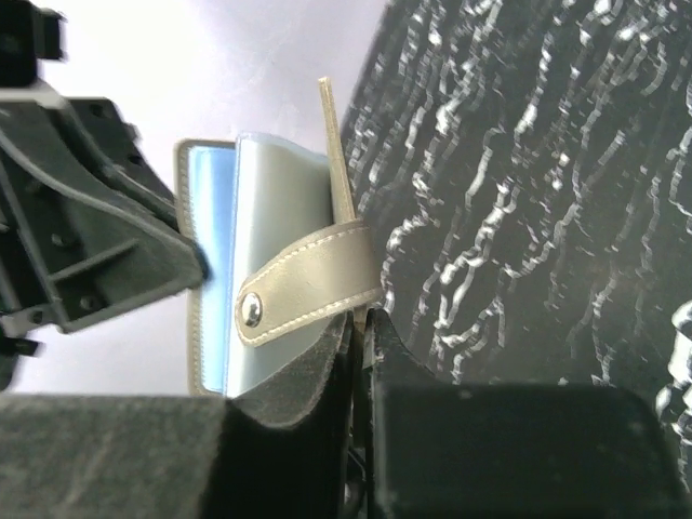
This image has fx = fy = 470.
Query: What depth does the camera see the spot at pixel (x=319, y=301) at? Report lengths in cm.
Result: 12.3
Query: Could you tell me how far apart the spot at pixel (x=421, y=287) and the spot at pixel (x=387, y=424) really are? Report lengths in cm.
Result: 44.2
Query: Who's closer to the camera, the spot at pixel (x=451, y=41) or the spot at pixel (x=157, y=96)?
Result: spot at pixel (x=451, y=41)
